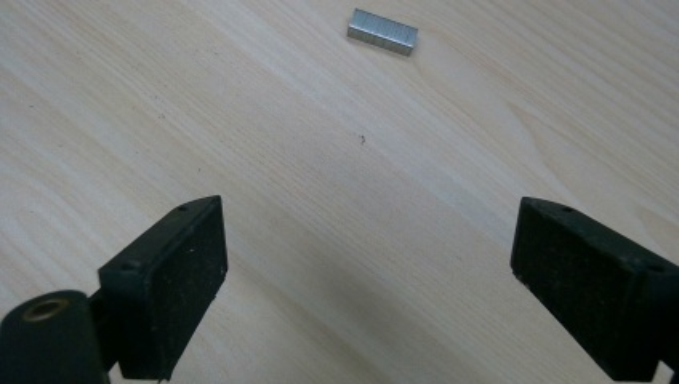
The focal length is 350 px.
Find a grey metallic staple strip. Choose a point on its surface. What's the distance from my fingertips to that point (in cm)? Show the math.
Where the fingertips would meet: pixel (366, 212), depth: about 11.2 cm
Grey metallic staple strip: pixel (378, 31), depth: about 18.2 cm
Forward = object depth - fingertip depth = 18.2 - 11.2 = 7.0 cm
Right of the fingertips: about 1.2 cm
Down from the fingertips: about -9.1 cm
Straight-line distance = sqrt(forward^2 + right^2 + down^2) = sqrt(7.0^2 + 1.2^2 + (-9.1)^2) = 11.5 cm
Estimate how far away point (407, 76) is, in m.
0.186
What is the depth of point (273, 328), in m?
0.152
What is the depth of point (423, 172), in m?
0.175
